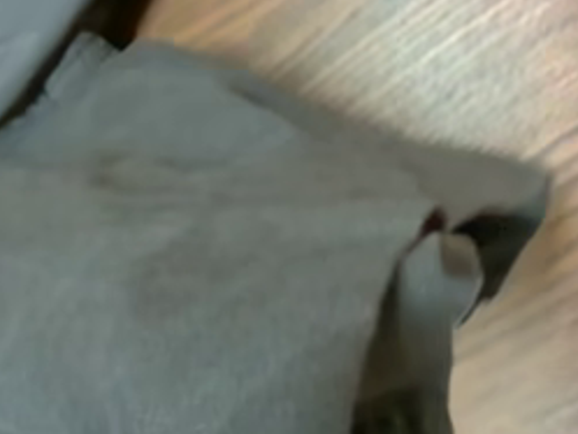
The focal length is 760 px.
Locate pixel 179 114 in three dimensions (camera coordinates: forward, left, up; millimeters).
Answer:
(361, 53, 48)

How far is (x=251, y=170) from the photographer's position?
338mm

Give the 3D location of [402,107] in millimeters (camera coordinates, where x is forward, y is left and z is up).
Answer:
(336, -49, 47)

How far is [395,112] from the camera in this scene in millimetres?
337

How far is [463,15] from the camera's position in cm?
32.7

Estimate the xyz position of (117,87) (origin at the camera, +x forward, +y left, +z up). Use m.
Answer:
(0.378, 0.087, 0.065)

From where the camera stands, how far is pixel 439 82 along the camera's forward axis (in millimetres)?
331

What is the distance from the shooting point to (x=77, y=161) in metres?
0.375

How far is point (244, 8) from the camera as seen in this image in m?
0.356

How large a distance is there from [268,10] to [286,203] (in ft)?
0.317

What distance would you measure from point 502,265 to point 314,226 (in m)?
0.085

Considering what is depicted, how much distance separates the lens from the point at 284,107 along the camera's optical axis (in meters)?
0.347

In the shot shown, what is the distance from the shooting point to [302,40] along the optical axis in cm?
34.8

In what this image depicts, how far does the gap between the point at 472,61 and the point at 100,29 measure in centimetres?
18.3

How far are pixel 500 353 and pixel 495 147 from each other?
0.089 m

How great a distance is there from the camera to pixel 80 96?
389 mm
